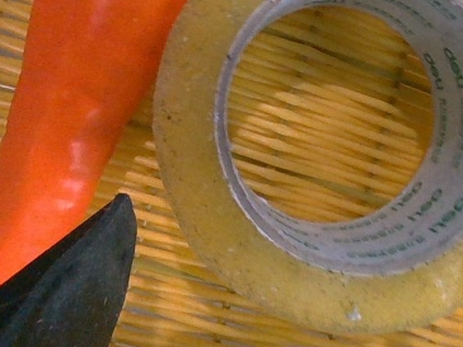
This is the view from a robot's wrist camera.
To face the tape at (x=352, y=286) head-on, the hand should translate 0.7 centimeters to the right and 3.2 centimeters down.
